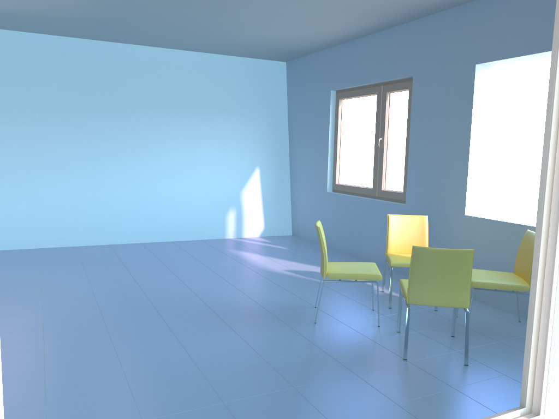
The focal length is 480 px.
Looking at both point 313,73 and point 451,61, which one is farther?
point 313,73

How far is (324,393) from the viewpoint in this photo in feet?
8.13

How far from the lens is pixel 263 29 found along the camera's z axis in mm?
5168

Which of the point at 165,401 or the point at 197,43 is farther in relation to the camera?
the point at 197,43

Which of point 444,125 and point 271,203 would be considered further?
point 271,203

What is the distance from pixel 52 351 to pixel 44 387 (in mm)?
472

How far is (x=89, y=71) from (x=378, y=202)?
378cm

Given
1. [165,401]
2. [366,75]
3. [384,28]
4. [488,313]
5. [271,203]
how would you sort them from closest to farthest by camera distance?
[165,401] → [488,313] → [384,28] → [366,75] → [271,203]

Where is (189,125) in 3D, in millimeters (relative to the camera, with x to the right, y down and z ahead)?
(-1194, -1114, 6397)

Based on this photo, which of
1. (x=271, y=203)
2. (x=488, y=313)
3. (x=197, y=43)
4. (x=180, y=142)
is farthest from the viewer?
(x=271, y=203)

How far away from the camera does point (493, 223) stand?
3.93 metres

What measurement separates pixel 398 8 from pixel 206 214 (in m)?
3.54

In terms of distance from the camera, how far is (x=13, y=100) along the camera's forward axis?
5494mm

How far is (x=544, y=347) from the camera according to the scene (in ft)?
2.49

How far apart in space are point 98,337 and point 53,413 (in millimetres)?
909

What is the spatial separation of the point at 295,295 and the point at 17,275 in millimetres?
2623

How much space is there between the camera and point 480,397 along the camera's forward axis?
247cm

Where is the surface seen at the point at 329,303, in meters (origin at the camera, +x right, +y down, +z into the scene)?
(0.41, 0.76, 3.95)

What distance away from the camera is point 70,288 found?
417 cm

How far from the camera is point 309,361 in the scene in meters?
2.84

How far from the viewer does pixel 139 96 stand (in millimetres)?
6115

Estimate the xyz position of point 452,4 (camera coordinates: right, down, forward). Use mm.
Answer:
(1476, -1751, 4135)

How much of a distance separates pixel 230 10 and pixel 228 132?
7.64ft
